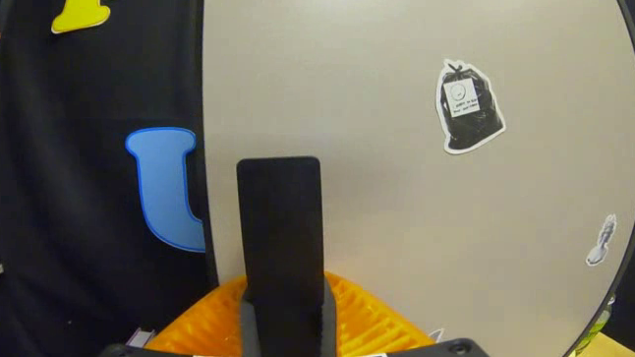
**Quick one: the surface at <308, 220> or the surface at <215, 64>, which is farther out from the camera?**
the surface at <215, 64>

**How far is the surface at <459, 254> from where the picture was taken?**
18.7 cm

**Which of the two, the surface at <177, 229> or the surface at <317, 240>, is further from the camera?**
the surface at <177, 229>

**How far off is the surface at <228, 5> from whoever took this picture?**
14.3 cm

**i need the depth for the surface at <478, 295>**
19.5 cm

